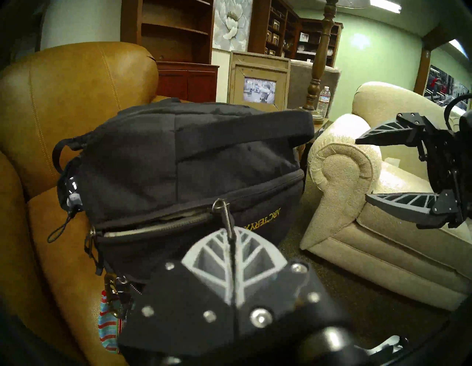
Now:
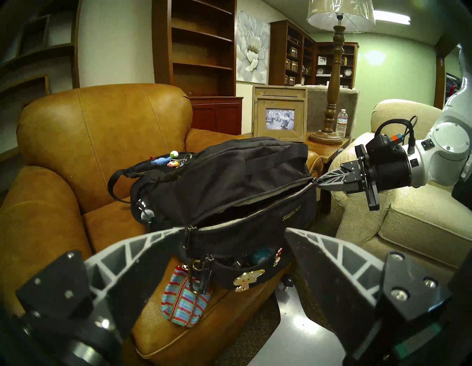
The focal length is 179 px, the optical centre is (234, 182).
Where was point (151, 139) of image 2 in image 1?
[104, 106]
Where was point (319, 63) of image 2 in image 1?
[301, 39]
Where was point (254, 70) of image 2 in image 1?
[233, 38]
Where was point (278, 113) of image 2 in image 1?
[258, 84]
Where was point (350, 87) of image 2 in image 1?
[331, 66]
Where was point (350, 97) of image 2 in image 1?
[332, 76]
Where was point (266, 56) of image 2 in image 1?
[247, 25]
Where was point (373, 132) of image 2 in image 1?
[354, 114]
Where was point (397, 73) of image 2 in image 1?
[379, 58]
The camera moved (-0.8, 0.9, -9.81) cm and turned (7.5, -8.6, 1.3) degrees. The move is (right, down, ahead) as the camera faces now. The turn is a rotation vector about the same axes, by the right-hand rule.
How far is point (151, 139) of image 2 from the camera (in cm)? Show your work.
Match in image 1: (104, 106)
Lens distortion: too large to triangulate
Depth by eye ≈ 74.9 cm
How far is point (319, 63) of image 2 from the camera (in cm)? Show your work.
Match in image 1: (301, 39)
Lens distortion: too large to triangulate
Depth by eye ≈ 367.9 cm
